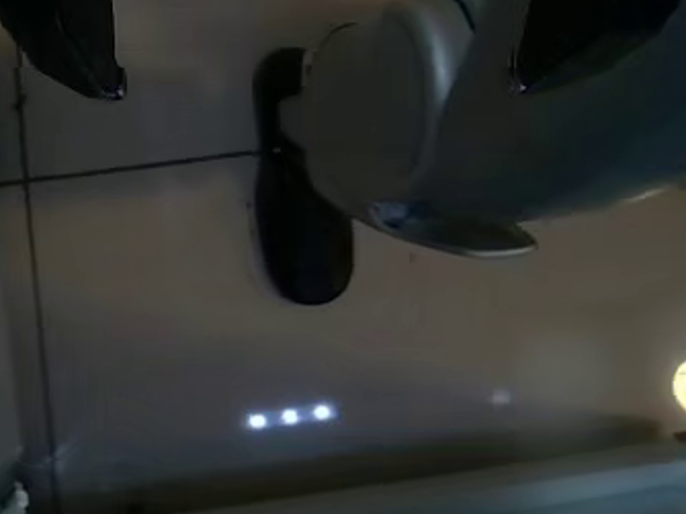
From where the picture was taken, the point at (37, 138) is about 57.7 cm away.
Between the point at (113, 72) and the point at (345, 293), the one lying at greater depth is the point at (345, 293).
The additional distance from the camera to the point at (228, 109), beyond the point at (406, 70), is 29.8 cm.
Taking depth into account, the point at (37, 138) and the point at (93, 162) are 4.5 cm apart.
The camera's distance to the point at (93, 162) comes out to 58.6 cm.
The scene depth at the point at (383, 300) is 62.2 cm.
